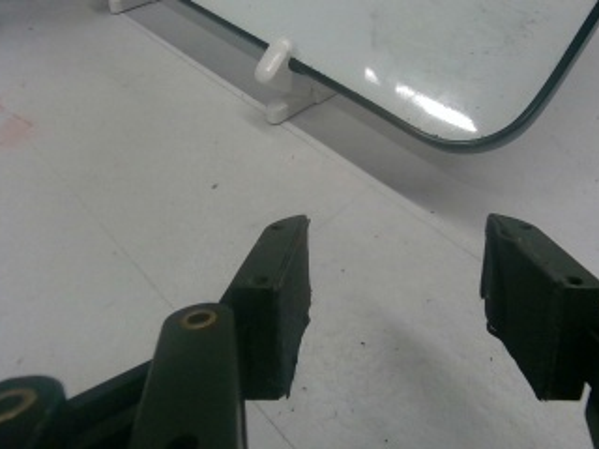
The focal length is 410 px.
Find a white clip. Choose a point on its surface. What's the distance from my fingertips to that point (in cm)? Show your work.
Where the fingertips would meet: at (392, 247), depth: about 11.2 cm
White clip: at (304, 90), depth: about 20.5 cm
Forward = object depth - fingertip depth = 20.5 - 11.2 = 9.3 cm
Right of the fingertips: about -3.7 cm
Down from the fingertips: about -7.4 cm
Total distance = sqrt(forward^2 + right^2 + down^2) = sqrt(9.3^2 + (-3.7)^2 + (-7.4)^2) = 12.4 cm
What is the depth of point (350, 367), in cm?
13.4
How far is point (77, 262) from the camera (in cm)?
15.7
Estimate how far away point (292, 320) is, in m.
0.078
